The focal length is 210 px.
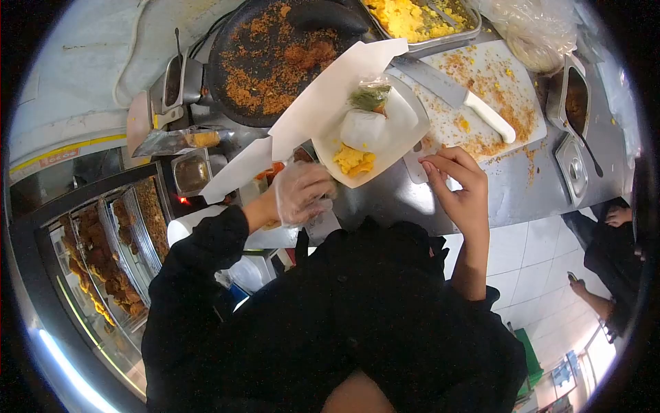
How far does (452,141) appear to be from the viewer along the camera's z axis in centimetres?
34.3

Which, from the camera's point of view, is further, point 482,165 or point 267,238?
point 267,238

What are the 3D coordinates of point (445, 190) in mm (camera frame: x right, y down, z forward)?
(141, -19, 226)

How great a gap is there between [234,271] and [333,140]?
511 mm

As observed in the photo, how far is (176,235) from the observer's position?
15.75 inches

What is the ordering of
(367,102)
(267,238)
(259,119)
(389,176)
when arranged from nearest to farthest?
1. (367,102)
2. (259,119)
3. (389,176)
4. (267,238)

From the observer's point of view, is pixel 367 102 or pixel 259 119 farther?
pixel 259 119

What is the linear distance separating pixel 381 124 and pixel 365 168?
90 millimetres

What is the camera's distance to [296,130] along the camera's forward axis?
1.000 feet

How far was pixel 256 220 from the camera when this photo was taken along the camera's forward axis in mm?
345

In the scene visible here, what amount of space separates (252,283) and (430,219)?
542 millimetres

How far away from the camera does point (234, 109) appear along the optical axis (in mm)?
388

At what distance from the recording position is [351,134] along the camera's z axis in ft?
1.17

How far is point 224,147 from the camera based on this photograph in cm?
55.1

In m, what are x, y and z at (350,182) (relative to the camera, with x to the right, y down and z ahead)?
(0.042, -0.043, 0.390)

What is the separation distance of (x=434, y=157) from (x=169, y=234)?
566 millimetres

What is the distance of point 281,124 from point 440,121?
11.49 inches

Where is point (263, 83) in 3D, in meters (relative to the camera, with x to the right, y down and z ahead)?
(-0.134, -0.256, 0.376)

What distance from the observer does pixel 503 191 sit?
0.33 metres

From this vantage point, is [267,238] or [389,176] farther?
[267,238]

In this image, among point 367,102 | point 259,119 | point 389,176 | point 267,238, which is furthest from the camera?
point 267,238

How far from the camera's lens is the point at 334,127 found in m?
0.39

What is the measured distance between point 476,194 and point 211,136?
53.1cm
